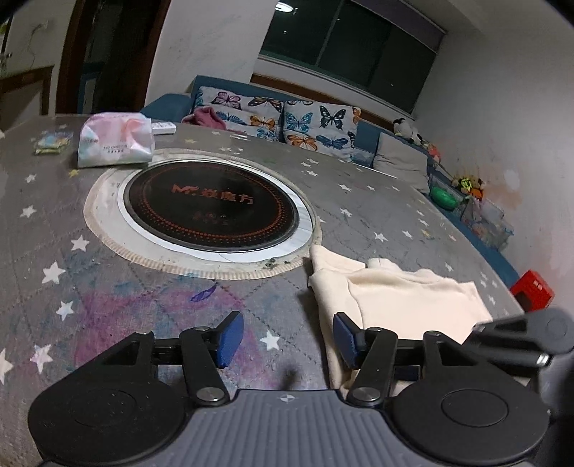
Question: Okay, the grey star-patterned table located at [179, 308] versus the pink-white plastic pack located at [114, 143]: which one's closer to the camera?
Answer: the grey star-patterned table

Question: What is the distance between the camera and the round black induction cooktop located at [212, 212]?
Answer: 30.7cm

Question: For this image, is the camera closer to the spot at [313, 146] or not, when compared with the remote located at [163, 128]?
Answer: no

Question: Depth-wise, the spot at [406, 153] or the cream garment located at [401, 298]: which comes first?
Answer: the cream garment located at [401, 298]

Question: how much further is the spot at [392, 95] than the spot at [314, 116] from the cam
Answer: 81.2cm

Question: Need to know the nearer one: the spot at [297, 105] or the spot at [271, 151].
Answer: the spot at [271, 151]

Question: Estimate depth: the spot at [212, 280].
Answer: 22.0cm

